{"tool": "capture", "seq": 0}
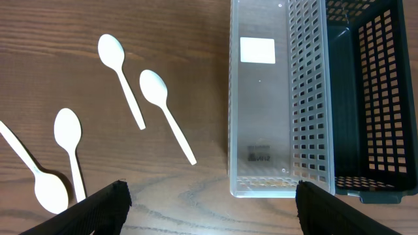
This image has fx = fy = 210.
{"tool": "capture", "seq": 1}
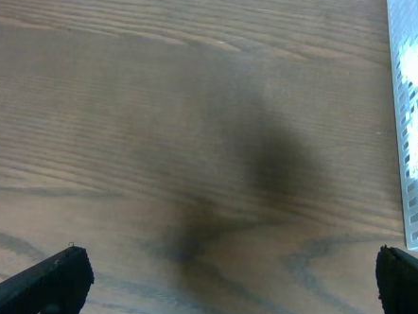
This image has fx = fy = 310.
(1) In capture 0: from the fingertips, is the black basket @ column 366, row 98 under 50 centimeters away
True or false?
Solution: True
